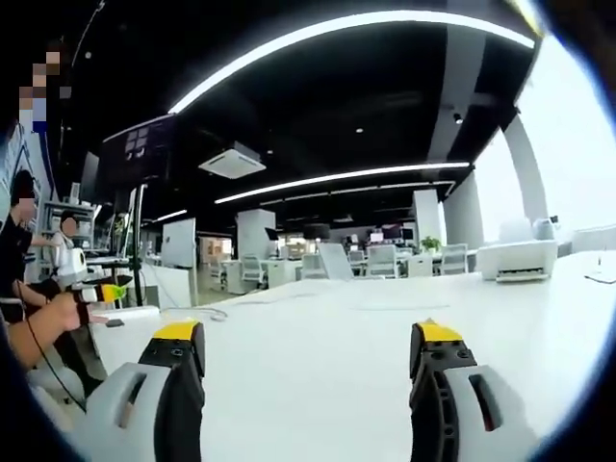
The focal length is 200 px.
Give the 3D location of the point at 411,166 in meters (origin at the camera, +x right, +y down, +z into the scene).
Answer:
(2.117, -1.387, 3.581)

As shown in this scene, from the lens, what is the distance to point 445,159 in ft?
11.139

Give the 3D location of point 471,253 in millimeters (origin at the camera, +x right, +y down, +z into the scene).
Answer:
(2597, 308, 2439)

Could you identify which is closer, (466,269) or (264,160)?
(466,269)

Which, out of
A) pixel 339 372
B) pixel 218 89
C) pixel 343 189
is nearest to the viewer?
pixel 339 372

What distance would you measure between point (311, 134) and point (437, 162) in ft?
9.039

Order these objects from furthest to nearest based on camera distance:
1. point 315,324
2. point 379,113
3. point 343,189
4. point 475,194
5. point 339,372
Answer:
point 343,189
point 475,194
point 379,113
point 315,324
point 339,372

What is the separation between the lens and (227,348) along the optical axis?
30.5 cm

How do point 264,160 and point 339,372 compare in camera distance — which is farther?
point 264,160

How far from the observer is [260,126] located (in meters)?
2.646

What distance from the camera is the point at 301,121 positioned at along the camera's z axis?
262.3 centimetres

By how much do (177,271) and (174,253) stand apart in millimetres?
761

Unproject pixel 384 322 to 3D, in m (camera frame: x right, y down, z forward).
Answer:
(0.183, 0.210, 0.424)

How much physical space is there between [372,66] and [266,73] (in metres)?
1.168

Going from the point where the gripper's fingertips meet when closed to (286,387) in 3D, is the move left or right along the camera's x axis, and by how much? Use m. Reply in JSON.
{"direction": "left", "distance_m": 0.038}

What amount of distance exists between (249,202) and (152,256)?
10.012ft

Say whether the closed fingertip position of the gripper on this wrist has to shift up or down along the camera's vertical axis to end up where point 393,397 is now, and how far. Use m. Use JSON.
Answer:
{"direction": "down", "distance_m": 0.130}

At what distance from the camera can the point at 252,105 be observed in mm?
2186

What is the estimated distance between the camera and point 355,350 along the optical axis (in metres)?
0.302

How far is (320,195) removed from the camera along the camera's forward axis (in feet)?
16.675

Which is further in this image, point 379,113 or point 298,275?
point 298,275

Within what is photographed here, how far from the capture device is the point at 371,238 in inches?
206.67

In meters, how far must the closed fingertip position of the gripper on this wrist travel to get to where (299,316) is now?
0.436

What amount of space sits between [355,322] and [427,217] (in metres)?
5.445

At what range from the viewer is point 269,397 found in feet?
0.586

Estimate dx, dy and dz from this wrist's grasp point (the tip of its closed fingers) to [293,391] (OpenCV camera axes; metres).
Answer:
(-0.029, 0.137, 0.066)

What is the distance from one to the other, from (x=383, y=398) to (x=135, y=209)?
4.056ft
